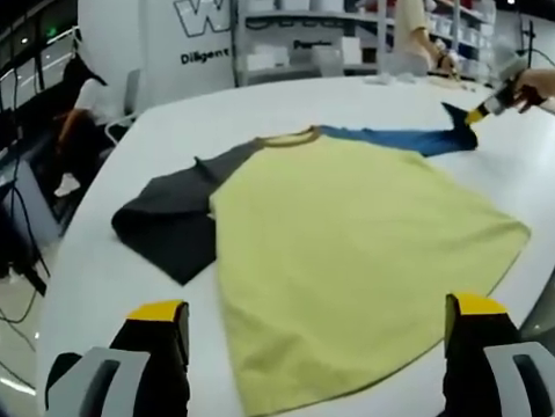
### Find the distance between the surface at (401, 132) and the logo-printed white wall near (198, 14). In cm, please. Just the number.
259

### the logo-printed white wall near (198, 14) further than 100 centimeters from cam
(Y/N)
Y

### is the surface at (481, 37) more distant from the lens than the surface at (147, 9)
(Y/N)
Y

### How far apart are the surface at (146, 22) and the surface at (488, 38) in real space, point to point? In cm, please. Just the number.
534

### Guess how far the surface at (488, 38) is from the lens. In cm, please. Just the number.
236

